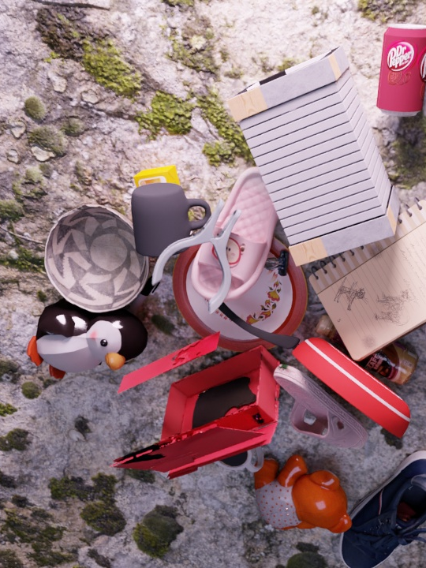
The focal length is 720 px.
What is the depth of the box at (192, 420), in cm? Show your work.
Edges: (113, 463), (279, 398)
Physical size parallel to the image plane ≈ 28.3 cm
Apparent size = √((279 - 113)² + (463 - 398)²) = 178 px
Depth = focal length · physical size / apparent size = 720 · 28.3 / 178 = 114.5 cm
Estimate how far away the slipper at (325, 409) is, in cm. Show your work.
Edges: (275, 369), (361, 447)
Physical size parallel to the image plane ≈ 18.9 cm
Apparent size = √((361 - 275)² + (447 - 369)²) = 116 px
Depth = focal length · physical size / apparent size = 720 · 18.9 / 116 = 117.3 cm
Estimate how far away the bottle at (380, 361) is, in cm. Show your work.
Edges: (317, 323), (414, 372)
Physical size parallel to the image plane ≈ 17.4 cm
Apparent size = √((414 - 317)² + (372 - 323)²) = 109 px
Depth = focal length · physical size / apparent size = 720 · 17.4 / 109 = 114.9 cm
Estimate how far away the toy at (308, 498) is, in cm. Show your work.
Edges: (255, 497), (346, 497)
Physical size parallel to the image plane ≈ 16.4 cm
Apparent size = 346 - 255 = 91 px
Depth = focal length · physical size / apparent size = 720 · 16.4 / 91 = 129.8 cm
